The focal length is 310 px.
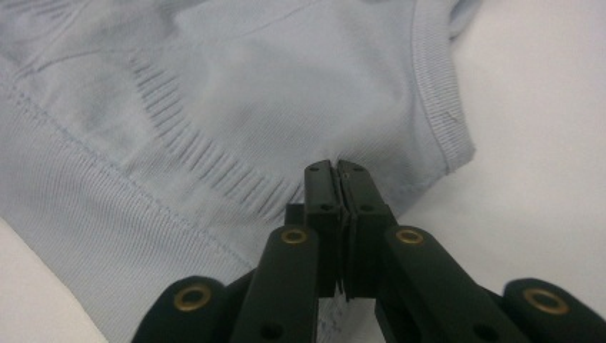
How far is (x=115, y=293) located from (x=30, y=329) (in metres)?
0.051

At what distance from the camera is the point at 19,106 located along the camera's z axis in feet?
0.522

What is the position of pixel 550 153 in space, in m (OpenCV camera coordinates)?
(0.120, -0.008, 0.149)

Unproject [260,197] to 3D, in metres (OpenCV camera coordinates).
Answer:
(-0.016, 0.011, 0.123)

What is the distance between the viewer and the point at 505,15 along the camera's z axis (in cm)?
19.2

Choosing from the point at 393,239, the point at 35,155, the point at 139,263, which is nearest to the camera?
the point at 393,239

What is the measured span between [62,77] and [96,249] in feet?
0.326

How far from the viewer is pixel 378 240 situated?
0.248ft

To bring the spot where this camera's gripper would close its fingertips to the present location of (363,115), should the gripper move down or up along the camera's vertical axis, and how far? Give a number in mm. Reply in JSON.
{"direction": "up", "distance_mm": 30}

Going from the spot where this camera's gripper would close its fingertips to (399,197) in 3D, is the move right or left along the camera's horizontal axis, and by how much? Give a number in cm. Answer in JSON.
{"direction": "right", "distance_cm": 2.8}

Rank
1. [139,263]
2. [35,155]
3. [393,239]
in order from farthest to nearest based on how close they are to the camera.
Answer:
1. [35,155]
2. [139,263]
3. [393,239]

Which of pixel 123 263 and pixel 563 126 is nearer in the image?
pixel 123 263

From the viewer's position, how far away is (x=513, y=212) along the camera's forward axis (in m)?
0.138

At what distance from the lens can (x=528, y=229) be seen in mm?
134

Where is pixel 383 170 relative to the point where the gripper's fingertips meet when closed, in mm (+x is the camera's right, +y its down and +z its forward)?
(22, -7, 6)

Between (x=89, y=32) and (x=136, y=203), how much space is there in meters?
0.113

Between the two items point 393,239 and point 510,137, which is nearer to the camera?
point 393,239

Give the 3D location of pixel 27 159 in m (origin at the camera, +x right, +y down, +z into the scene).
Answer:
(-0.128, -0.006, 0.144)

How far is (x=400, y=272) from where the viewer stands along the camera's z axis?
0.061 meters

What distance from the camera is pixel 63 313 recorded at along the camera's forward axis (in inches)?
5.06

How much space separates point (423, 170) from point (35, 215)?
16.4cm

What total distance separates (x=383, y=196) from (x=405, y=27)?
3.43 inches

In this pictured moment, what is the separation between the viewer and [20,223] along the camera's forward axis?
5.28 inches

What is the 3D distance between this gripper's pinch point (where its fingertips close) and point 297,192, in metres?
0.016

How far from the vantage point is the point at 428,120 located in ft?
0.395

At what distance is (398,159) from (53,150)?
152mm

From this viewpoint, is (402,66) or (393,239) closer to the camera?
(393,239)
